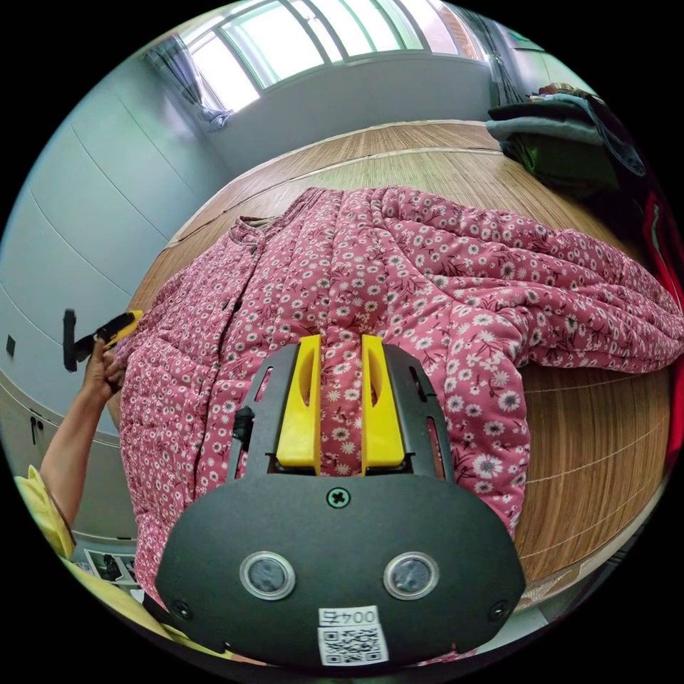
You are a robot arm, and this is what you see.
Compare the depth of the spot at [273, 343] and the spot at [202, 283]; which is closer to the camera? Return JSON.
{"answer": "spot at [273, 343]"}
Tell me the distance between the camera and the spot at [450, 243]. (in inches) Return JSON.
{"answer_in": 6}
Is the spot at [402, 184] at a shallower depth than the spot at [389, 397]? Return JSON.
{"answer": false}
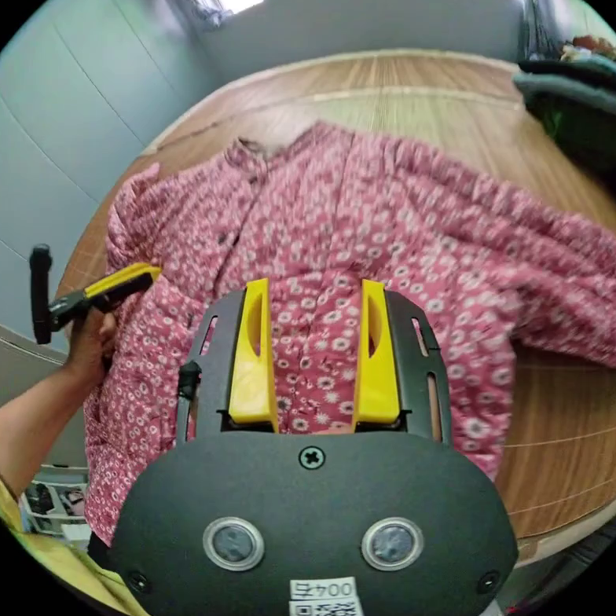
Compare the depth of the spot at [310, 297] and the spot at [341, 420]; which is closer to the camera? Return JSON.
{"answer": "spot at [341, 420]"}
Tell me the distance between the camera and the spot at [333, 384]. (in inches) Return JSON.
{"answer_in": 6}
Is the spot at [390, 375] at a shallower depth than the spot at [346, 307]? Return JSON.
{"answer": true}
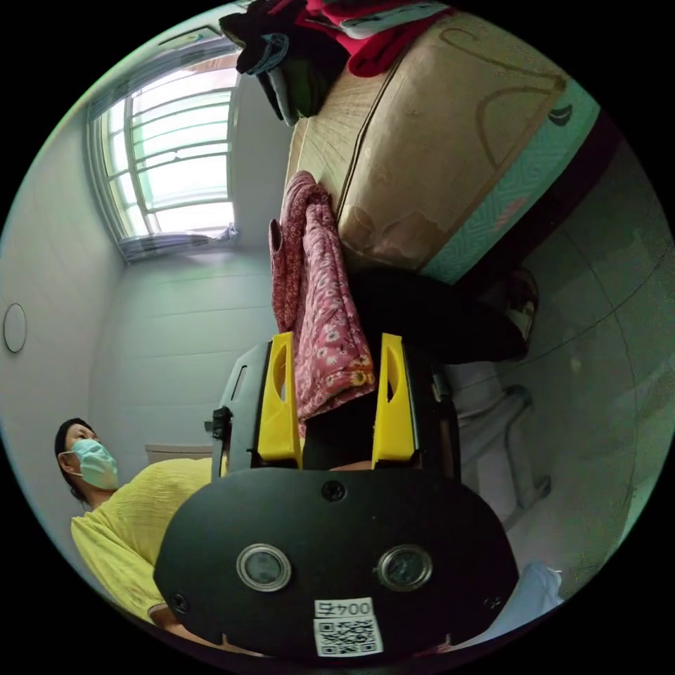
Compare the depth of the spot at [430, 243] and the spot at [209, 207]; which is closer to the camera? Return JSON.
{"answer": "spot at [430, 243]"}
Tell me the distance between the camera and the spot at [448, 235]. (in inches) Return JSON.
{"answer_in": 11}
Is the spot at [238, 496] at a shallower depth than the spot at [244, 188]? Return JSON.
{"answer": true}
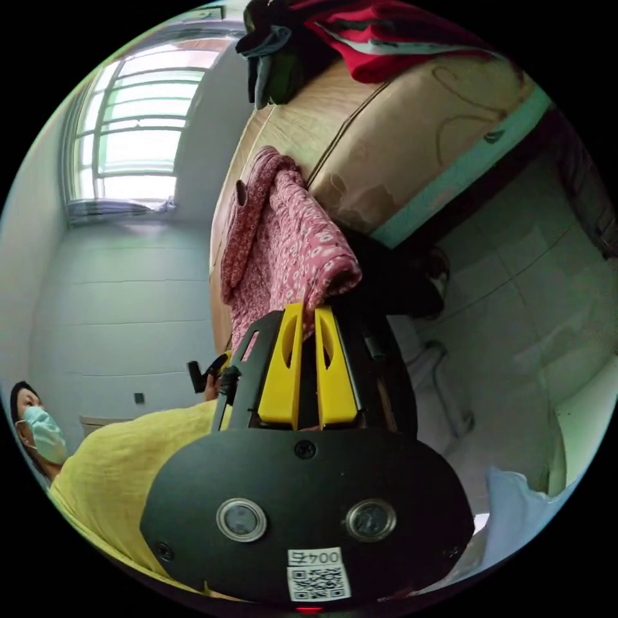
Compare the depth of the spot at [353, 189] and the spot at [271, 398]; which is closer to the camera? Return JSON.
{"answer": "spot at [271, 398]"}
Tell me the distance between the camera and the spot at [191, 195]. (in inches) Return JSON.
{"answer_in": 68}
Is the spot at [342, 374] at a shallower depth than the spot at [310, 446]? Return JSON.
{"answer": false}
